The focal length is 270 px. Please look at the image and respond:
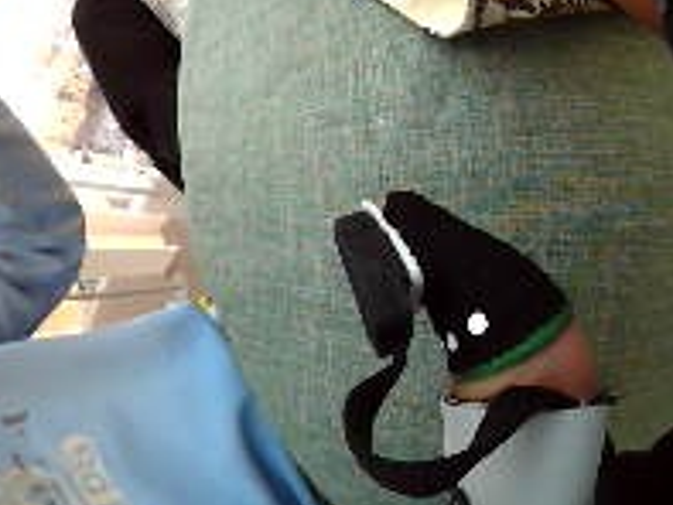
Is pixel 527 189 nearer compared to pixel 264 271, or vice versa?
pixel 527 189

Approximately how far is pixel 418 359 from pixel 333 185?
0.236 ft

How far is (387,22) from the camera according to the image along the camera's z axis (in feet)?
0.276

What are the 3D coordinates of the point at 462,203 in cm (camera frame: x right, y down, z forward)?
(4.1, -1.5, 8.2)

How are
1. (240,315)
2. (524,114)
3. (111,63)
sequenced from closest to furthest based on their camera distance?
(524,114) → (240,315) → (111,63)

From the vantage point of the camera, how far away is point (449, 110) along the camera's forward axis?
8.1 centimetres

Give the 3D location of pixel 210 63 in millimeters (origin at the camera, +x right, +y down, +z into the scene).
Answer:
(-80, -125, 132)

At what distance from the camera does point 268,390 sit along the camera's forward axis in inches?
4.84

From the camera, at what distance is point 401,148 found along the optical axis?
8.9 cm

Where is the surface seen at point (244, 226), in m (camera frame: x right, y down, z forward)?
(-0.045, -0.012, 0.124)

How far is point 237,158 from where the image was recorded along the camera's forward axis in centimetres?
12.4

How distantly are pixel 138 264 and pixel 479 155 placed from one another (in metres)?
1.475

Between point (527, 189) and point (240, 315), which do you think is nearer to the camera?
point (527, 189)

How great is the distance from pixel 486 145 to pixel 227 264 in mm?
126

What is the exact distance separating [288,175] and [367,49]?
64mm

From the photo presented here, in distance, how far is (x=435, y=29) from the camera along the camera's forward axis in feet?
0.231

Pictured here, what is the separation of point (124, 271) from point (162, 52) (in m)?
1.164

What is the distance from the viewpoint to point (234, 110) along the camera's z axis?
0.124 meters

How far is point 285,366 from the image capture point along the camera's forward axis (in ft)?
0.384

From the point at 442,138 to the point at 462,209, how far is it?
25mm

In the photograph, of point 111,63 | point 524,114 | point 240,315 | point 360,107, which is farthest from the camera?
point 111,63

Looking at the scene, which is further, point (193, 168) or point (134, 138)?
point (134, 138)

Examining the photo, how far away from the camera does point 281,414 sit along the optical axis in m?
0.120
